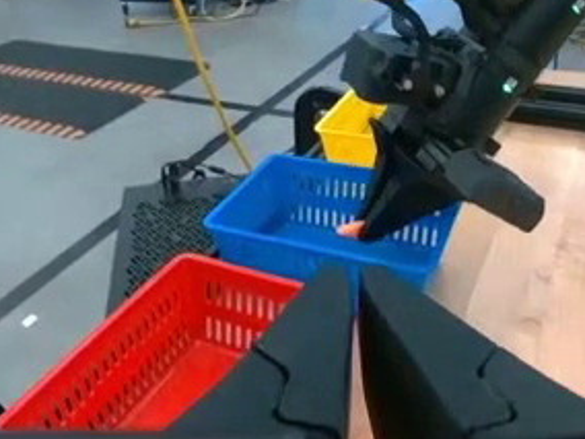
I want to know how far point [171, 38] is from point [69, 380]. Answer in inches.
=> Approximately 152.5 inches.
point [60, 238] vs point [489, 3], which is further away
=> That would be point [60, 238].
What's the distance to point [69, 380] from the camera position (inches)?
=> The camera is 12.8 inches from point [69, 380].
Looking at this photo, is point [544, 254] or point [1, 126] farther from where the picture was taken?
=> My answer is point [1, 126].
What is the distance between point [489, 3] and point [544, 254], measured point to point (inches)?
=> Approximately 8.2 inches.
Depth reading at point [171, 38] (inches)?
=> I'd say 156.1 inches.
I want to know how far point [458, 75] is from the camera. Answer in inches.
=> It's roughly 15.2 inches from the lens.
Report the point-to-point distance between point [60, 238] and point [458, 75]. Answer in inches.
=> roughly 76.3 inches
